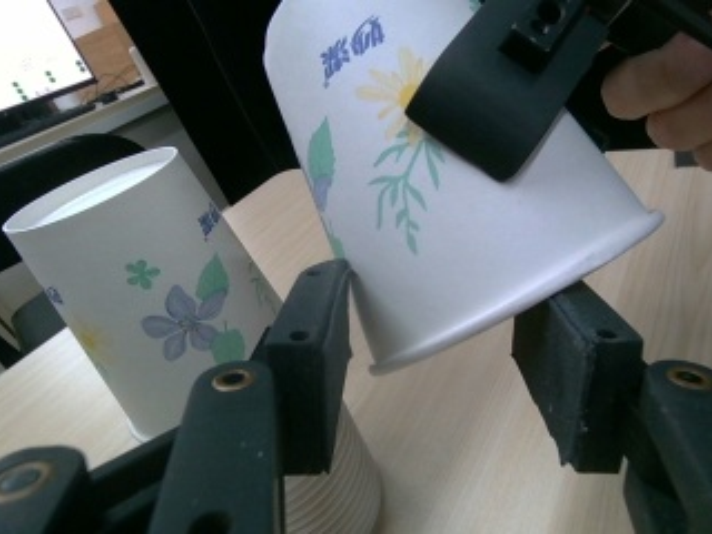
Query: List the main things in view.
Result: Paper cups, black grippers, table, monitor, black chair, fingers
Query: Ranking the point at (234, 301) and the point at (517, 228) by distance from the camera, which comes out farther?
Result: point at (234, 301)
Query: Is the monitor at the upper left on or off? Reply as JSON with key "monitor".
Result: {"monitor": "on"}
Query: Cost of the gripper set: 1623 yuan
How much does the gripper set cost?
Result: 1623 yuan
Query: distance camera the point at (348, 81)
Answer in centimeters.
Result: 9.7
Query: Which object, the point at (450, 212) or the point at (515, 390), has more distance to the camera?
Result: point at (515, 390)
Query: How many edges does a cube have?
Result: A cube has 12 edges.
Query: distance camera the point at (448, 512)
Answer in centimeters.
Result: 21.5
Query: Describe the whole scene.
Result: Black gripper jaws reach over a light wood-grain table toward white paper cups printed with flowers. Another black gripper holds one of the cups at an angle, with a person's fingers visible at the right edge. A lit screen and a dark chair are in the background at the left.
